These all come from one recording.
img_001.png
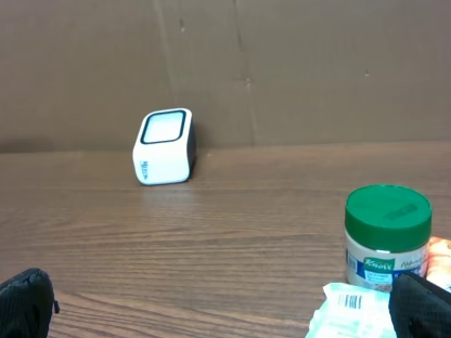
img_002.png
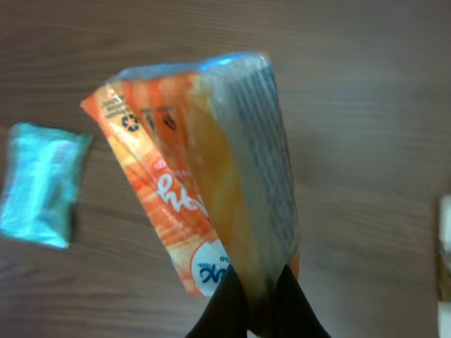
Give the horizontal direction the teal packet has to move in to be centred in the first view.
left
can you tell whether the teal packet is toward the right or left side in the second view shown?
left
